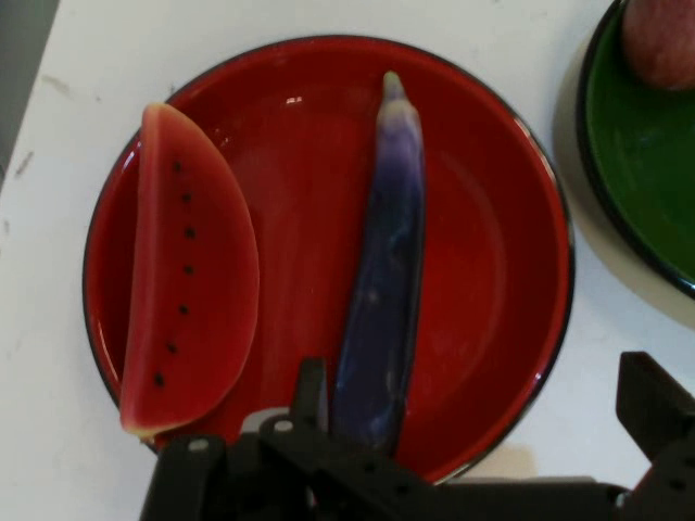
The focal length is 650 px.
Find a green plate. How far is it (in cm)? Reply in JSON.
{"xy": [641, 185], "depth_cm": 33.5}
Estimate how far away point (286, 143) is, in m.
0.38
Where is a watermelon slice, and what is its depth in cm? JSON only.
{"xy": [190, 282], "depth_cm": 30.2}
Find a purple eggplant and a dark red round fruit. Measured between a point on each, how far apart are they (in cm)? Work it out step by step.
Purple eggplant: at (386, 282), depth ≈ 31.5 cm
Dark red round fruit: at (661, 37), depth ≈ 31.2 cm
Difference across the image ≈ 17.3 cm
Depth difference = 31.5 − 31.2 = 0.3 cm
Total distance = √(difference across the image² + depth difference²) = √(17.3² + 0.3²) = 17.3 cm
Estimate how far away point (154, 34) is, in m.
0.41
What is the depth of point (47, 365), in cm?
36.3
